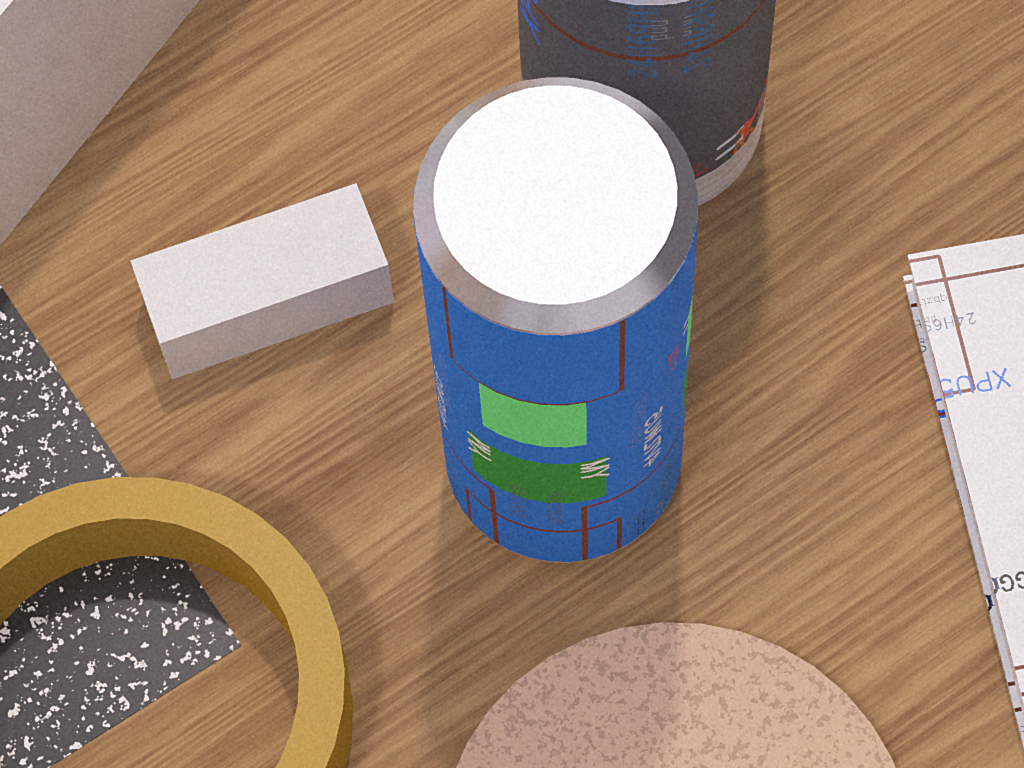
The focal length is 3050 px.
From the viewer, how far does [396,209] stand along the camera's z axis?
0.71 meters

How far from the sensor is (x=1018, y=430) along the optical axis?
0.67 meters

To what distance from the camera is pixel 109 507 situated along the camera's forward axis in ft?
2.16

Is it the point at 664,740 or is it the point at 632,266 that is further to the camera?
the point at 664,740

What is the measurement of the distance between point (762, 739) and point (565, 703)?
0.142 ft

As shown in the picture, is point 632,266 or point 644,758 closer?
point 632,266

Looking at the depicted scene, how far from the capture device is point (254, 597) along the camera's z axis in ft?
2.22

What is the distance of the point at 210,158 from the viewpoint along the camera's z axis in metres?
0.72

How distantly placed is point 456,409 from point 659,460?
50 millimetres

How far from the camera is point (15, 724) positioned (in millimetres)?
665

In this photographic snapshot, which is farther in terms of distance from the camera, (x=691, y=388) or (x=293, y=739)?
(x=691, y=388)

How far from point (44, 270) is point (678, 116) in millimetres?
155

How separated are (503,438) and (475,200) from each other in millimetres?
66

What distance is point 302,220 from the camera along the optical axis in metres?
0.69

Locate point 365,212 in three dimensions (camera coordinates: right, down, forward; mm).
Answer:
(-33, -39, 688)

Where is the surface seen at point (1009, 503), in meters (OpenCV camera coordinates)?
(0.109, 0.026, 0.666)

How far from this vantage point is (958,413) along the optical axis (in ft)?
2.21
